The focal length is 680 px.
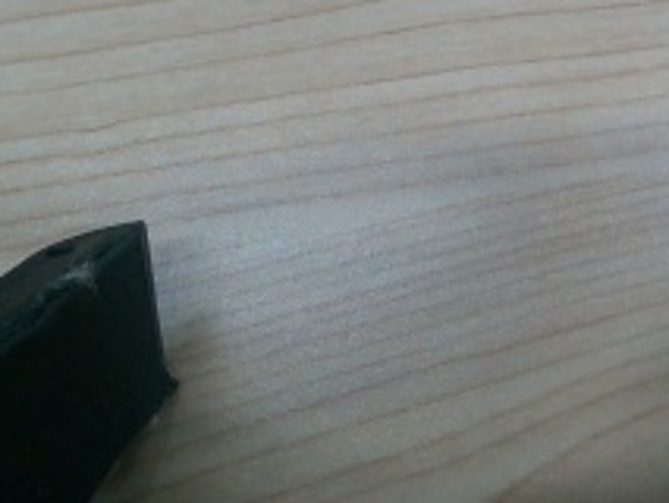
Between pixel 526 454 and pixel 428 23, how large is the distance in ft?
0.242

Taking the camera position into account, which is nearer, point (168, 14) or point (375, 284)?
point (375, 284)

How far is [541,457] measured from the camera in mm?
88

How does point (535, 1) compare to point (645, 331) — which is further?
point (535, 1)

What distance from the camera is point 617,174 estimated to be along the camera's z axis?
0.333 ft

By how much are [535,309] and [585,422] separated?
0.056 feet

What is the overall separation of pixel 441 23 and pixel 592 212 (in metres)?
0.043

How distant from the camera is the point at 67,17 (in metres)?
0.127

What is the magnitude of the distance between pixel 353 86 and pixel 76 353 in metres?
0.064

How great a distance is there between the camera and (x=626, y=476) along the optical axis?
8.5 cm

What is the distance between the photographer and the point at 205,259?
0.344 feet

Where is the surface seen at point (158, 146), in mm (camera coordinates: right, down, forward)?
(-28, -17, 114)

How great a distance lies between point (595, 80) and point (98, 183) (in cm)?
8.2

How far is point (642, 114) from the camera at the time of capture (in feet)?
0.345

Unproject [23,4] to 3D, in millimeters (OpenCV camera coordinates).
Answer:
(-55, -45, 129)

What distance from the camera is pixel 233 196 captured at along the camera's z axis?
0.356 ft

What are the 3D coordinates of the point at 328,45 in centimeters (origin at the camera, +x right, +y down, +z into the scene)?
(-0.1, -3.6, 11.8)

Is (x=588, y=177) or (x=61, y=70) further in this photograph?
(x=61, y=70)

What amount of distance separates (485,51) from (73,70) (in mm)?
70

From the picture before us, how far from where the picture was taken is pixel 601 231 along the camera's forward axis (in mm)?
98

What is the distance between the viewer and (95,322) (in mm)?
73
